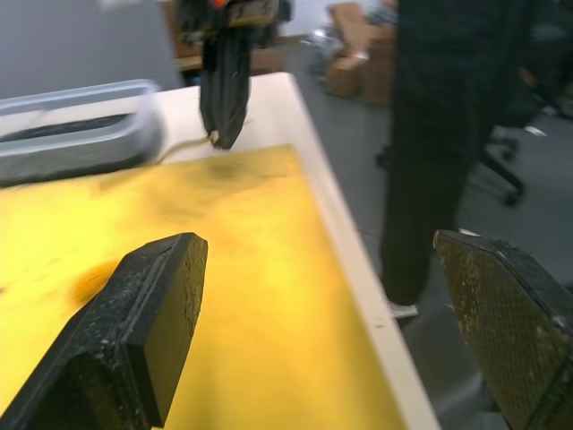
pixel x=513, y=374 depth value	6.7cm
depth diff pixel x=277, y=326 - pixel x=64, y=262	-5.6cm
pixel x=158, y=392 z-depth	6.1cm
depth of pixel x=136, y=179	31.5cm
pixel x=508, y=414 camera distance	6.8cm
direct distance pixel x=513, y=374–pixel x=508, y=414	0.8cm
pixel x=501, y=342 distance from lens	7.0cm
